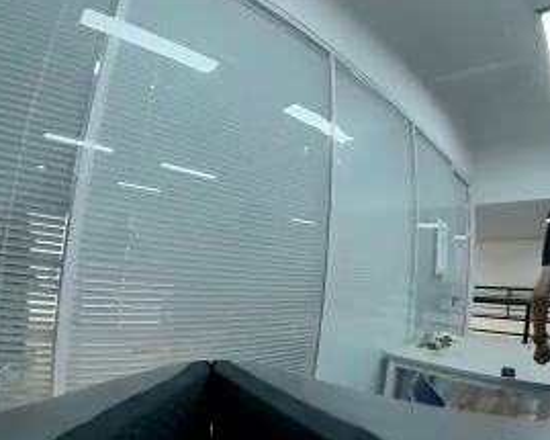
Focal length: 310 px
What's the depth of the point at 330,299 in this frame? (Unit: m) Answer in JSON. -> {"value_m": 1.58}
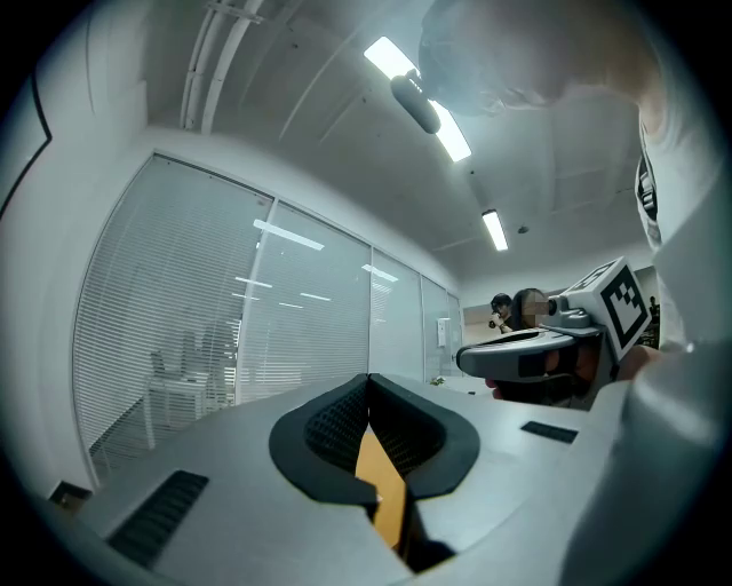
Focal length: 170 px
What's the depth of the point at 213,215 in this frame? (Unit: m) Answer in JSON. -> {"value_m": 0.90}
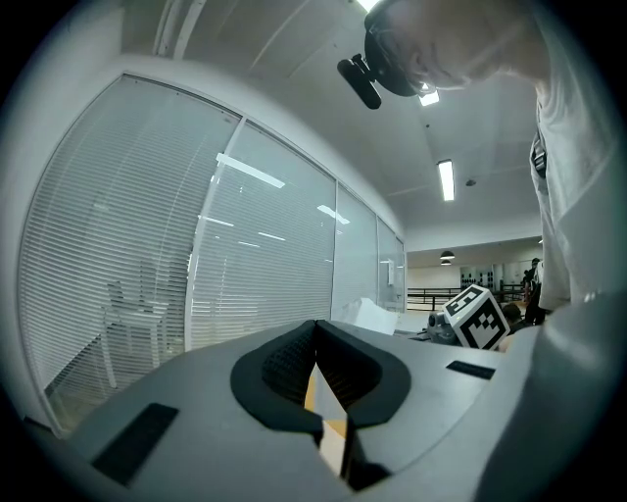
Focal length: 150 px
What's the depth of the point at 432,204 in this frame? (Unit: m) Answer in JSON. -> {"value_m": 3.42}
